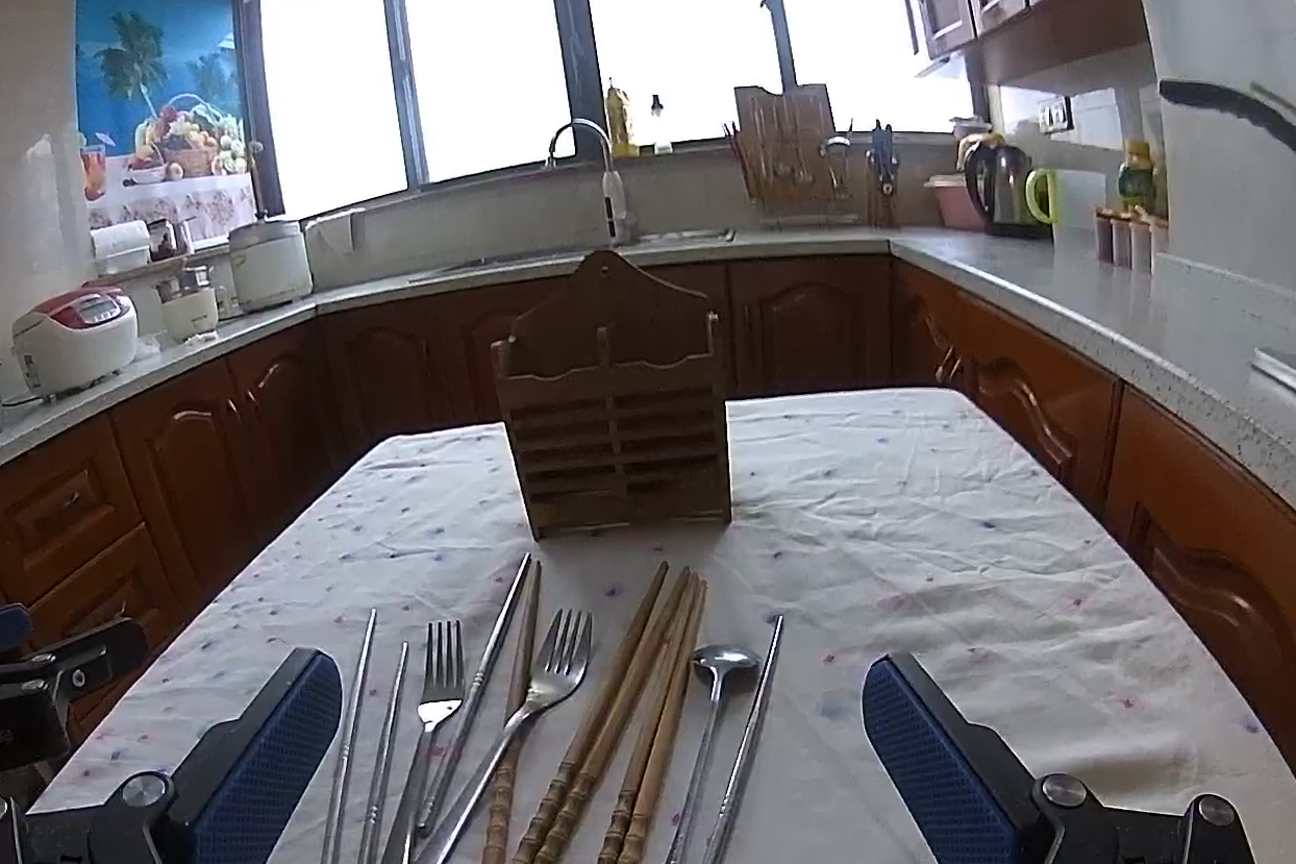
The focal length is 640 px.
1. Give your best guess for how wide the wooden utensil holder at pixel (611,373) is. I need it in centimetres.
13.3 cm
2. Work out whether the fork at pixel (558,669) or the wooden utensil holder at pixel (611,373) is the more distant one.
the wooden utensil holder
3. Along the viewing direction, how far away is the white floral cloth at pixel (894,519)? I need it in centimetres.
36.3 cm
